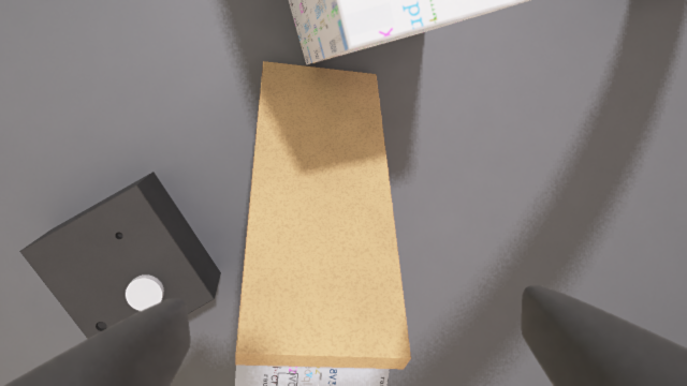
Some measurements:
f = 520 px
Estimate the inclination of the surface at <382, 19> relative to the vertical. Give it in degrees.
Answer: 90 deg.
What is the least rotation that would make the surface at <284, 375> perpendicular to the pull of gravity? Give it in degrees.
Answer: 0 deg.
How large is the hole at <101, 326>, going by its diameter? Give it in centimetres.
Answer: 0.7cm.
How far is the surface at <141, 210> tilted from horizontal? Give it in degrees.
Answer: 0 deg.
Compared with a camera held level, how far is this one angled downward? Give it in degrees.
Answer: 75 deg.
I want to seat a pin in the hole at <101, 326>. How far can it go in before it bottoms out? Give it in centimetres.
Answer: 0.4cm.
